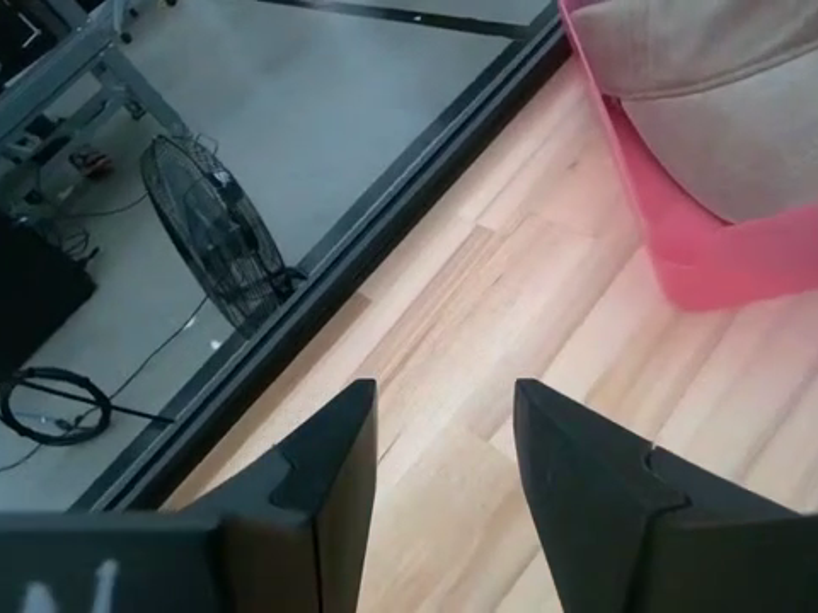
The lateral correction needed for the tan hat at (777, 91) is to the right.
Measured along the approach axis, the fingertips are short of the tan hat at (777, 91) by 173 mm.
